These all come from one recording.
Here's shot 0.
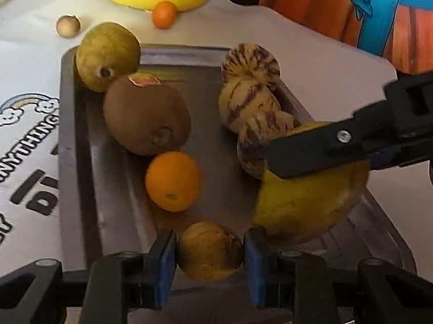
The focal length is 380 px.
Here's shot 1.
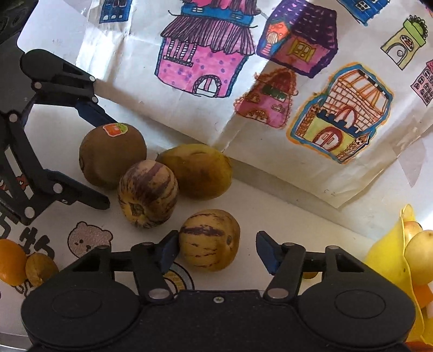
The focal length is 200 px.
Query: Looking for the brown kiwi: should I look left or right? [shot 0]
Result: left
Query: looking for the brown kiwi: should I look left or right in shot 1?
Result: left
